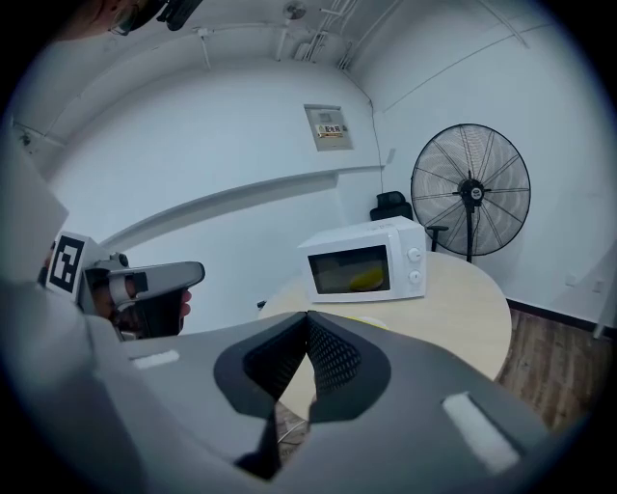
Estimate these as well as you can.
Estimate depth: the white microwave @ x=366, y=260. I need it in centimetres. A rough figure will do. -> 46 centimetres
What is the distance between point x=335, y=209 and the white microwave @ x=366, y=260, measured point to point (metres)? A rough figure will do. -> 1.12 metres
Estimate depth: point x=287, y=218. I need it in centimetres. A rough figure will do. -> 136 centimetres
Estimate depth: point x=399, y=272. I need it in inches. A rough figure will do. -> 16 inches
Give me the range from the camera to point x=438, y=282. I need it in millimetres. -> 452 millimetres
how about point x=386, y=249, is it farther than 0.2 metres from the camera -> yes
